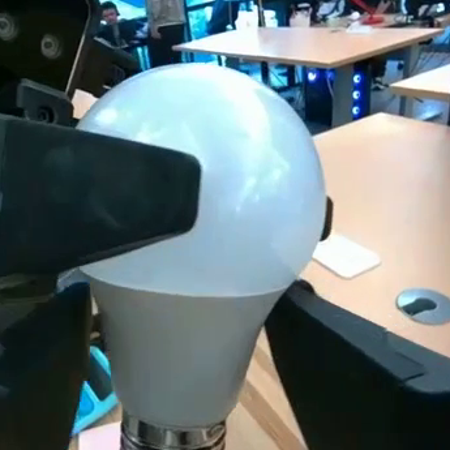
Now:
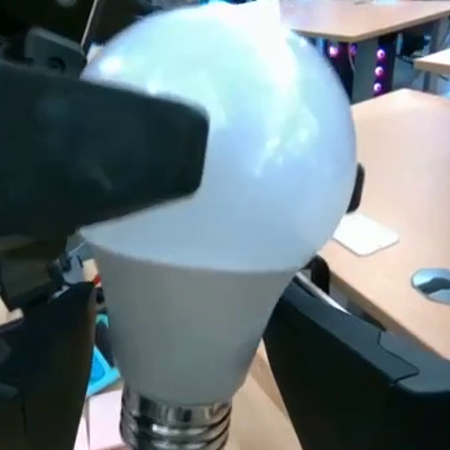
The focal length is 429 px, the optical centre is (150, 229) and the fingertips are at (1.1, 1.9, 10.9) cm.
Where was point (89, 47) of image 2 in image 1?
[73, 95]
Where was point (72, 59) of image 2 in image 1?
[60, 107]
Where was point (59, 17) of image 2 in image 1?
[42, 67]
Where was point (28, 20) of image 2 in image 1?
[15, 71]
